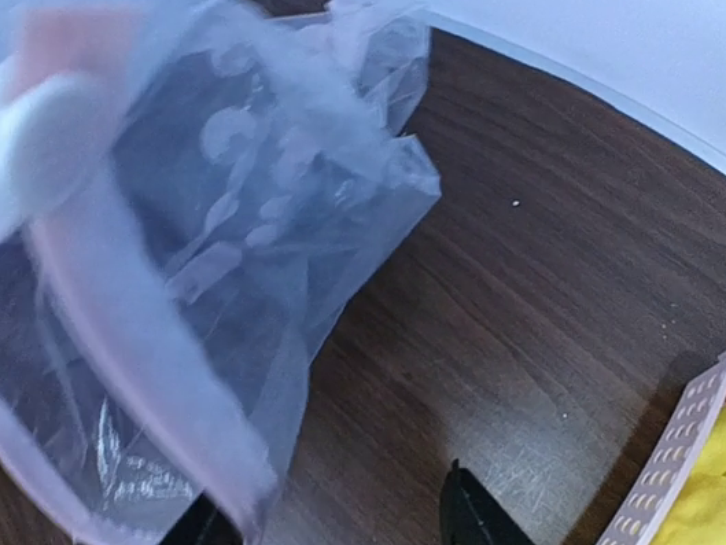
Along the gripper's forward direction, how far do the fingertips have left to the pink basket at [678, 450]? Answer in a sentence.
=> Along where the gripper points, the separation between its tips and the pink basket at [678, 450] is 62 millimeters.
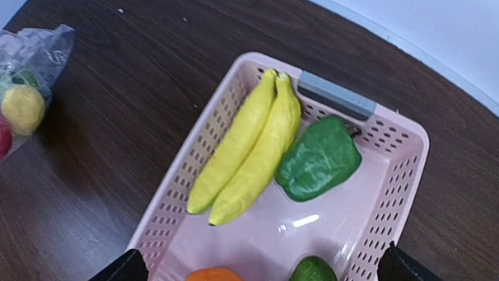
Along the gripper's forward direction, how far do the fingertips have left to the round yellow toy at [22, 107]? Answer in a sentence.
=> Along where the gripper points, the separation between its tips and the round yellow toy at [22, 107] is 203 millimeters.
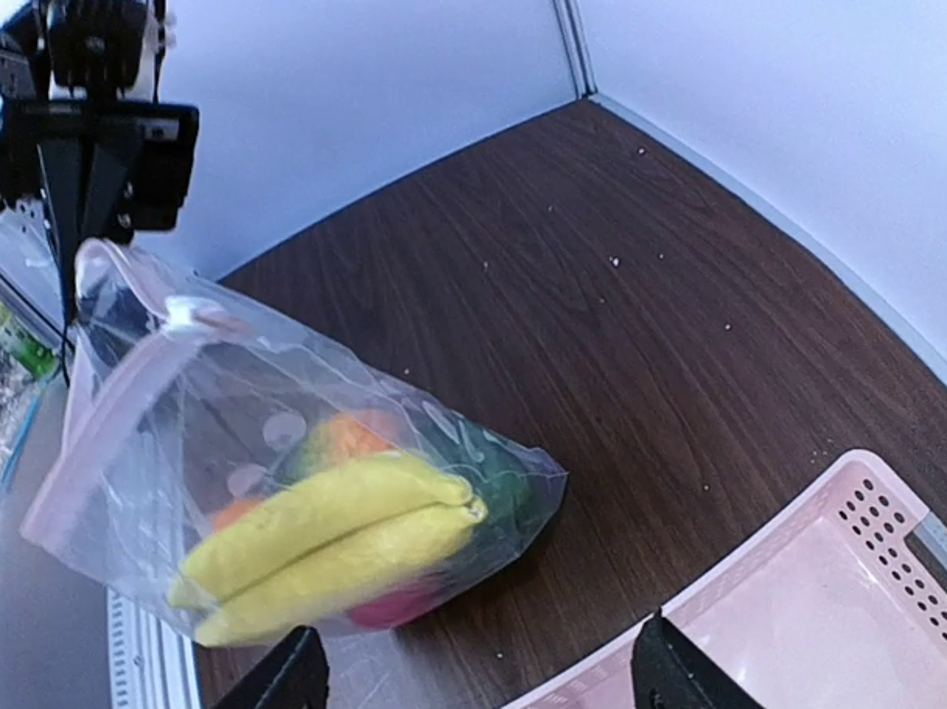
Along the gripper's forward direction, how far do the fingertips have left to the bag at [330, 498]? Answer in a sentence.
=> Along where the gripper points, the separation between its tips and the bag at [330, 498] is 113 millimeters.
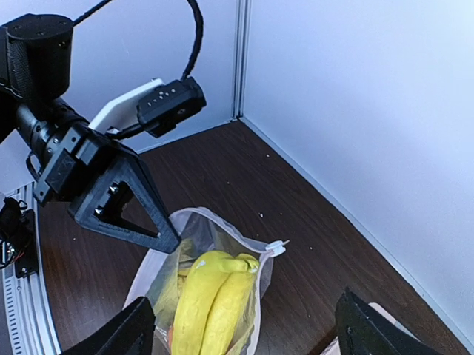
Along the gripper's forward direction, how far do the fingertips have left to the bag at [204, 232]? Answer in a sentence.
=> Along where the gripper points, the separation between its tips and the bag at [204, 232] is 107 millimeters.
